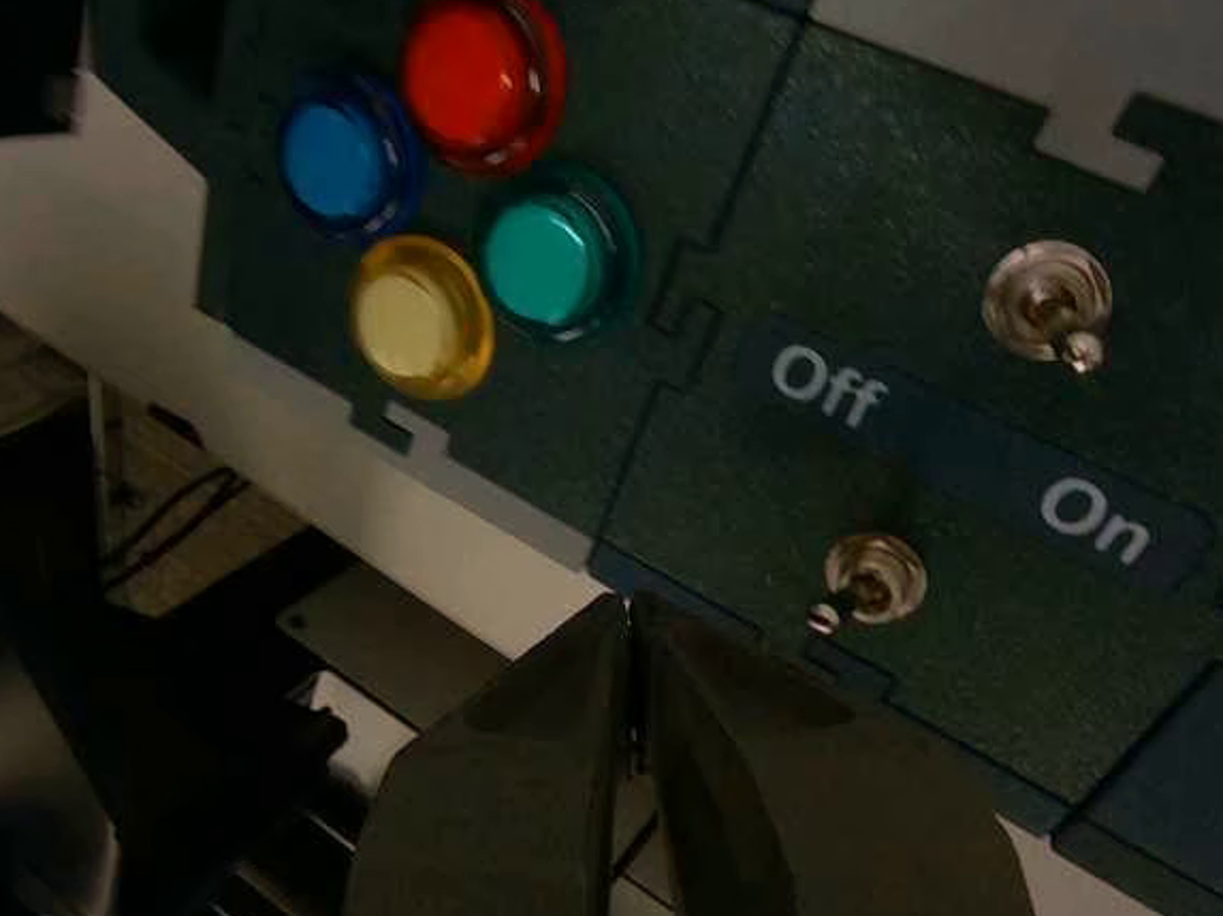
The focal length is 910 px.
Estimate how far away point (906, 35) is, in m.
0.13
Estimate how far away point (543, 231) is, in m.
0.16
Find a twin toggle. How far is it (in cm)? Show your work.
Pixel: (1049, 302)
Opposite edges: (1035, 362), (1058, 240)
Size in pixels = √((1058 − 1035)² + (362 − 240)²) = 124 px
Real size ≈ 1.8 cm
Distance = focal length × real size ÷ size in pixels = 910 × 1.8 ÷ 124 = 13.2 cm
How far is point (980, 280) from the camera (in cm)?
13.7
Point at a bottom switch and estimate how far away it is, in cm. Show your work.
Pixel: (874, 581)
Opposite edges: (854, 536), (872, 624)
Size in pixels = √((872 − 854)² + (624 − 536)²) = 90 px
Real size ≈ 1.6 cm
Distance = focal length × real size ÷ size in pixels = 910 × 1.6 ÷ 90 = 16.2 cm
